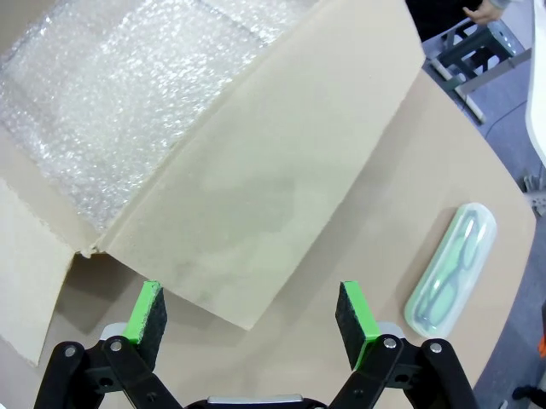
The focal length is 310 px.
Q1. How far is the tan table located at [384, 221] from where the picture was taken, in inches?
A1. Estimated at 11.4 in.

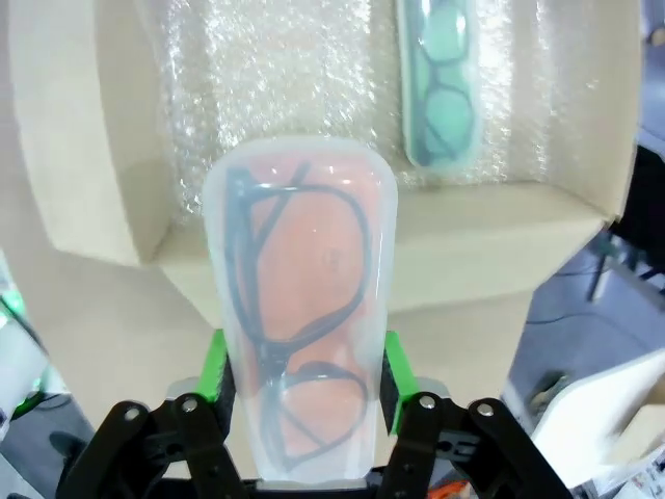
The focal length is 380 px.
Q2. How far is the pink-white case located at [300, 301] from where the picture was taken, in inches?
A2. Estimated at 4.5 in.

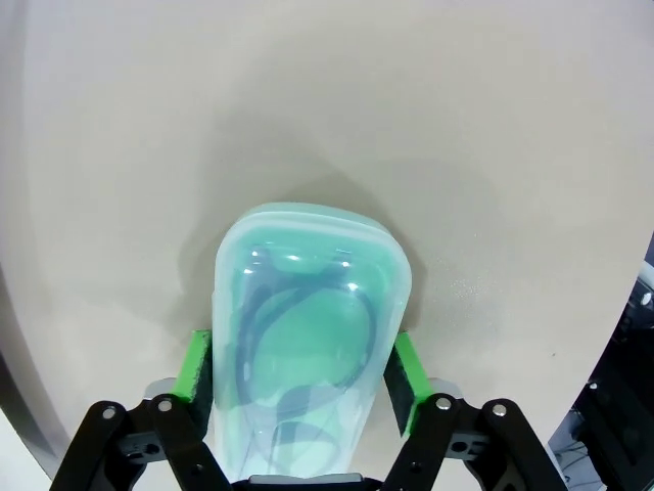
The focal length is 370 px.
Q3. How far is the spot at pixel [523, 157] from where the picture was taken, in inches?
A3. Estimated at 4.7 in.

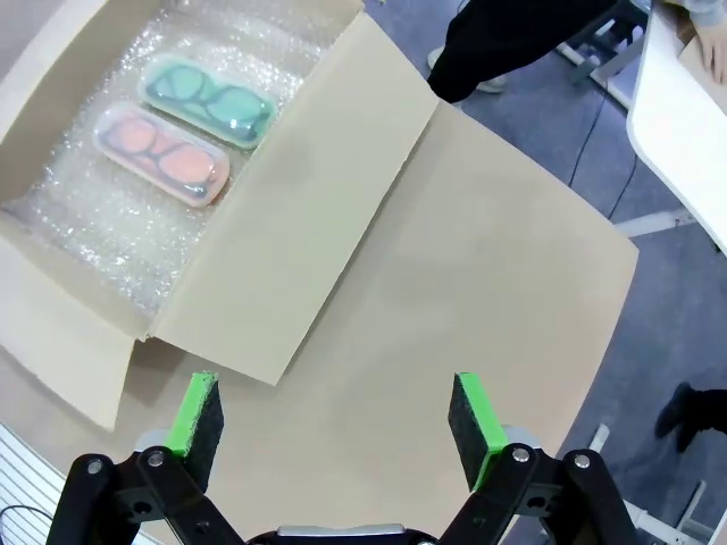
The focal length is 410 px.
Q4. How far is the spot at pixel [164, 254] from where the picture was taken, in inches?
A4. Estimated at 14.7 in.

